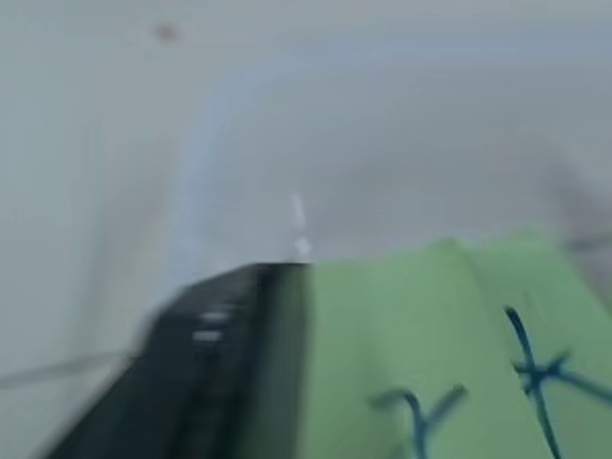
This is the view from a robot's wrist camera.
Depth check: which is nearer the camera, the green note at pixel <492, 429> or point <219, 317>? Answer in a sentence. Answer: Point <219, 317> is closest.
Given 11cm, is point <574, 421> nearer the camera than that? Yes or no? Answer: no
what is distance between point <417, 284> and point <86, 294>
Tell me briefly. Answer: approx 8.8cm
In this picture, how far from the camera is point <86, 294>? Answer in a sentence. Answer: It's about 21.6cm away.
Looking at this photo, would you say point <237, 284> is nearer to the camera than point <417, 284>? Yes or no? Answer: yes
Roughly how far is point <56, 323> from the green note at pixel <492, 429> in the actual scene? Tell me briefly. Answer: ~11.5cm
